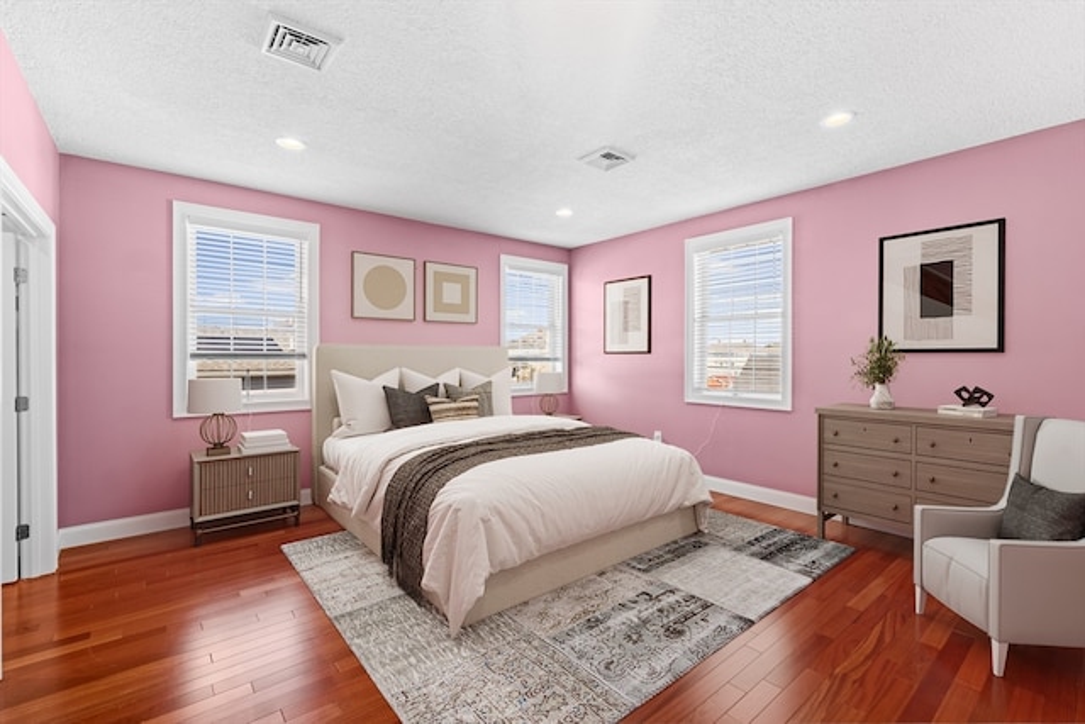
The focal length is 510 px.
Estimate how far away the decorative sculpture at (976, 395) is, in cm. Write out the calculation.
Edges: (954, 394), (994, 395)
Physical span ~ 25.4 cm
Span in the image = sqrt((994 - 954)**2 + (395 - 394)**2) = 40 px
Distance from the camera = focal length * physical span / span in the image = 510 * 25.4 / 40 = 323.9 cm
